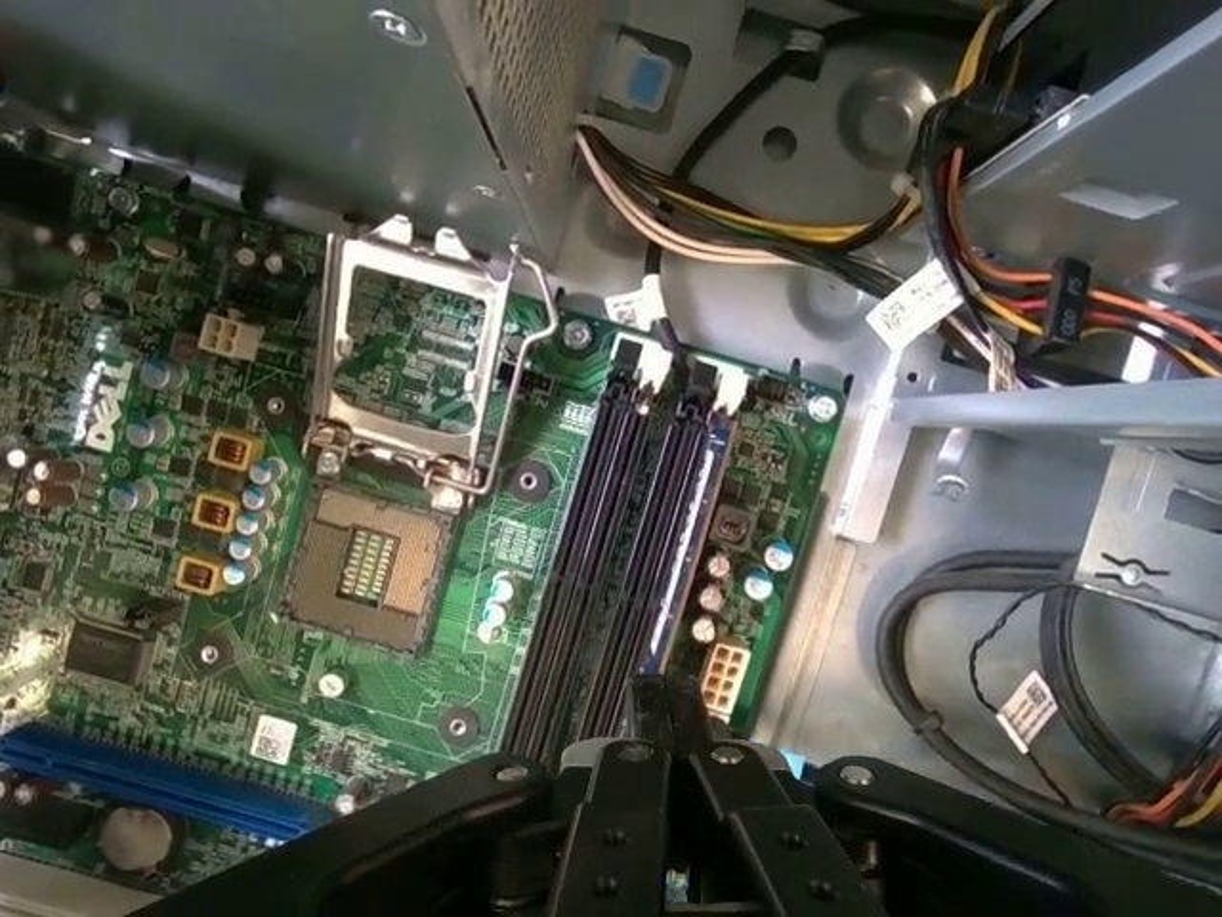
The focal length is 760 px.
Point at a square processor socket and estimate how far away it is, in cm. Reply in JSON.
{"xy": [371, 558], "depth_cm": 21.6}
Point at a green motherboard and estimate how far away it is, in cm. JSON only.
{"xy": [235, 612], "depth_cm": 21.8}
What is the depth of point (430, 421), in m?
0.215
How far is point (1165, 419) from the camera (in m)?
0.108
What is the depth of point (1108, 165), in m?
0.142
